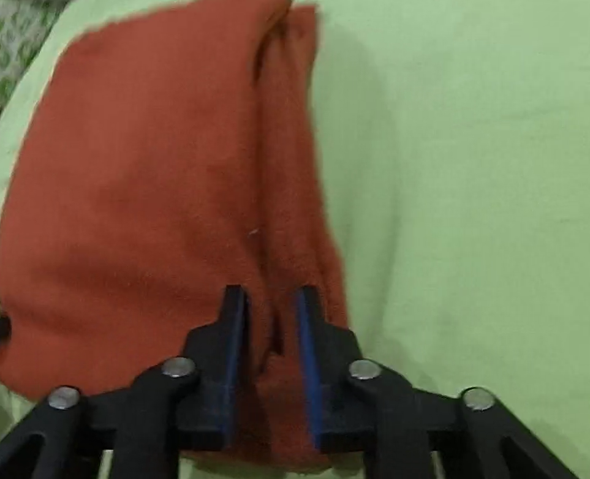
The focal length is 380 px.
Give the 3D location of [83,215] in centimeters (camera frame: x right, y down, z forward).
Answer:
(-10.1, -1.0, 16.1)

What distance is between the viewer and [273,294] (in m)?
0.133

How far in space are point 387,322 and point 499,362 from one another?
4.0 centimetres

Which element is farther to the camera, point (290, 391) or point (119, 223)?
point (119, 223)

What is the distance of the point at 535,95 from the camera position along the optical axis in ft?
0.411

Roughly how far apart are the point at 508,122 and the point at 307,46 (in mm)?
110

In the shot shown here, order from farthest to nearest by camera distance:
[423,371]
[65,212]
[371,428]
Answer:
[65,212] → [423,371] → [371,428]

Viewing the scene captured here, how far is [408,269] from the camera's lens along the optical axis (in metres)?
0.125

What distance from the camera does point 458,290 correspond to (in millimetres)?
115

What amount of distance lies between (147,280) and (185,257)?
0.78 inches

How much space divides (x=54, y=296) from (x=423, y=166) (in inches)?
7.00

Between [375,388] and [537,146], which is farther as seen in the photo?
[537,146]

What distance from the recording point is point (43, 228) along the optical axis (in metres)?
0.172

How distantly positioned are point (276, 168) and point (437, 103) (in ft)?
0.243

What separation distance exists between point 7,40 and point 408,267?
2.249ft

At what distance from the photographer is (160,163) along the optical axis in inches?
5.69

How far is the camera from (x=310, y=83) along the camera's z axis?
0.177 metres

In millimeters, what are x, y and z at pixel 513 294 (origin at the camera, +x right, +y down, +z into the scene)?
(70, 19, 107)

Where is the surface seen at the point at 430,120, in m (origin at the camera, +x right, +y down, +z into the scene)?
(0.056, -0.047, 0.143)

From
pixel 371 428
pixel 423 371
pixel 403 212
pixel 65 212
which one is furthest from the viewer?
pixel 65 212

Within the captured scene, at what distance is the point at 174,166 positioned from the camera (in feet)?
0.461

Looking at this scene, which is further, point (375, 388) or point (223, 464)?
point (223, 464)

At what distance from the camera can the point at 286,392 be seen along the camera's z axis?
119 mm
